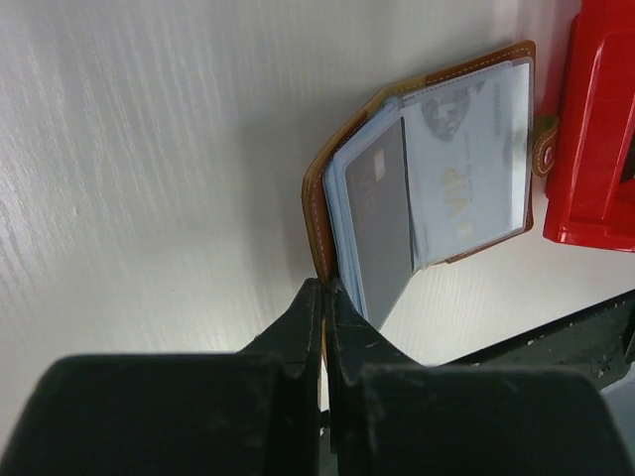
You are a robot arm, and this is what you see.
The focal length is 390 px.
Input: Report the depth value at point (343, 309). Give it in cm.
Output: It's roughly 10.7 cm from the lens.
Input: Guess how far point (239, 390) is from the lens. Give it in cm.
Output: About 3.2 cm.
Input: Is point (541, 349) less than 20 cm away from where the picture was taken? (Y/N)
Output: N.
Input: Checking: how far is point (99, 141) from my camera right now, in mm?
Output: Somewhere near 136 mm.
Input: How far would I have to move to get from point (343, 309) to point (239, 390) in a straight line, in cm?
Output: I get 7.6 cm.
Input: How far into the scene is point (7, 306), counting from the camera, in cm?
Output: It's 14.7 cm away.
